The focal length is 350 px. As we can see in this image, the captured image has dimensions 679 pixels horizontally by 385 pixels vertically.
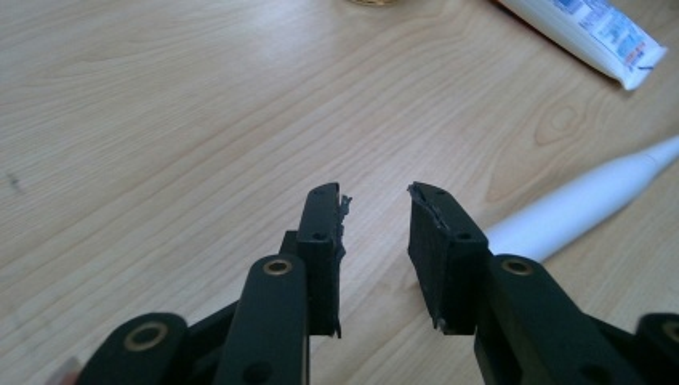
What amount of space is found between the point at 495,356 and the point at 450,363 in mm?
95

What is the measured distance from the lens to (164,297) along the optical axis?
158mm

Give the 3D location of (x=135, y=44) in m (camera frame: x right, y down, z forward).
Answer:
(-0.136, -0.099, 0.230)

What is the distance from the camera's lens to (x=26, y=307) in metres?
0.15

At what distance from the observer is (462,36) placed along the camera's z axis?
255 millimetres

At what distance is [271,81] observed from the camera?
0.729ft

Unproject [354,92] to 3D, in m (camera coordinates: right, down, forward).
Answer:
(0.009, -0.064, 0.222)

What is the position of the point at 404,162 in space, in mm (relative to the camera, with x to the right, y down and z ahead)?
(37, -17, 200)

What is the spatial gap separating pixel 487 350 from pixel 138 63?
248mm

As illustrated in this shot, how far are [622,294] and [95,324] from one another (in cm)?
24.8

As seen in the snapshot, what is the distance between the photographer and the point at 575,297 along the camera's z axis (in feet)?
0.56

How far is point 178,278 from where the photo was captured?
162mm

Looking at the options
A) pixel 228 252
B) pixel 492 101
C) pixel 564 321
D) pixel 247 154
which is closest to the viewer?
pixel 564 321

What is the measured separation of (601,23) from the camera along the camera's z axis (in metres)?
0.24

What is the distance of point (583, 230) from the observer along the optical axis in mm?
179

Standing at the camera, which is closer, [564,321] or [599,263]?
[564,321]

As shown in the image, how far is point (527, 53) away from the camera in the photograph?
251mm

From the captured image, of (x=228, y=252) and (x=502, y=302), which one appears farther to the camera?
(x=228, y=252)

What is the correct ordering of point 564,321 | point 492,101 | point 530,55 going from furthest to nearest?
point 530,55, point 492,101, point 564,321

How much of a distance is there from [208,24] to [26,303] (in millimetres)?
196

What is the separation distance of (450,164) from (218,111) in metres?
0.14

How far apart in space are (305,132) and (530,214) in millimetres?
131

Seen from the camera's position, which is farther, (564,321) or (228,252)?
(228,252)
